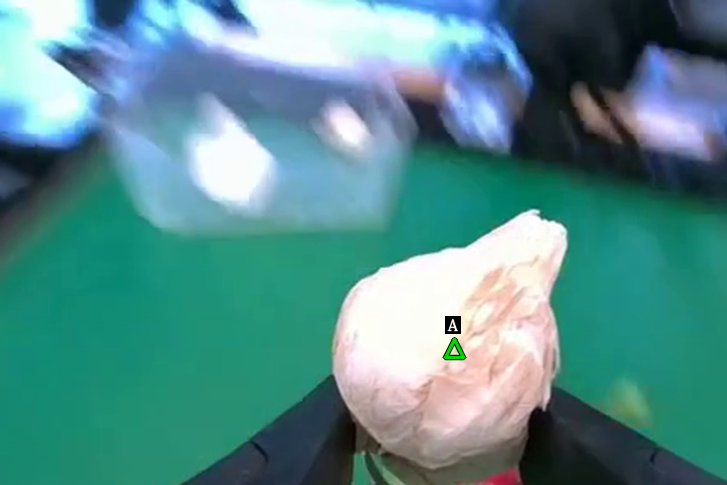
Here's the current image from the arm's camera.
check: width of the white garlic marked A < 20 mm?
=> nope
